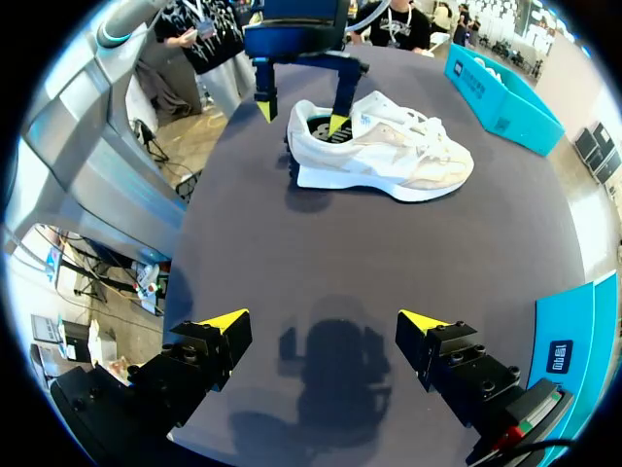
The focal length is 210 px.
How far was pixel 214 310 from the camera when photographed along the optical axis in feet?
0.819

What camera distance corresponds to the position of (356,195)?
29.5 cm

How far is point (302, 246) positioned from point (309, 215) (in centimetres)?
4.7

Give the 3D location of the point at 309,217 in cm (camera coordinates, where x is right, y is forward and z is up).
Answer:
(-2.1, 28.8, 3.1)

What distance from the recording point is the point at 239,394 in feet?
0.671

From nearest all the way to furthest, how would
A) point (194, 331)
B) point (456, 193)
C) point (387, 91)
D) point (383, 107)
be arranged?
point (194, 331) < point (383, 107) < point (456, 193) < point (387, 91)

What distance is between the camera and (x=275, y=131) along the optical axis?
0.364 meters

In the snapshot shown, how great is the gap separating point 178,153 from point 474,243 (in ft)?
7.690

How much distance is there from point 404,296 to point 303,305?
12.8cm

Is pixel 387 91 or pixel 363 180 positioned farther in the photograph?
pixel 387 91

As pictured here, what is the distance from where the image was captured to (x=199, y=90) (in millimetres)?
1615

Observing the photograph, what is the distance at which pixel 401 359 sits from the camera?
210mm

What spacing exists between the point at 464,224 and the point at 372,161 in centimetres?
17.5

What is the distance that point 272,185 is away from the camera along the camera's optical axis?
0.315 m

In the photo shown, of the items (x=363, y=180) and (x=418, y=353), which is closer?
(x=418, y=353)

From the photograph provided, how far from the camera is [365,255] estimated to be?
10.30 inches

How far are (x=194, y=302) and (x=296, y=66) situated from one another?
72.1 centimetres

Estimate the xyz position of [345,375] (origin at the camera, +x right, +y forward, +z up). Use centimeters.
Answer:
(2.6, 21.0, -16.6)

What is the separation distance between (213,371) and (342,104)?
0.848 feet

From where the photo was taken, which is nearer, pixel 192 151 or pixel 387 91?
pixel 387 91

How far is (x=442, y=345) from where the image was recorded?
0.206 ft

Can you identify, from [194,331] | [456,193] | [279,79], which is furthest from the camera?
[279,79]

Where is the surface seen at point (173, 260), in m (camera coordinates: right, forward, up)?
(-0.262, 0.283, -0.036)
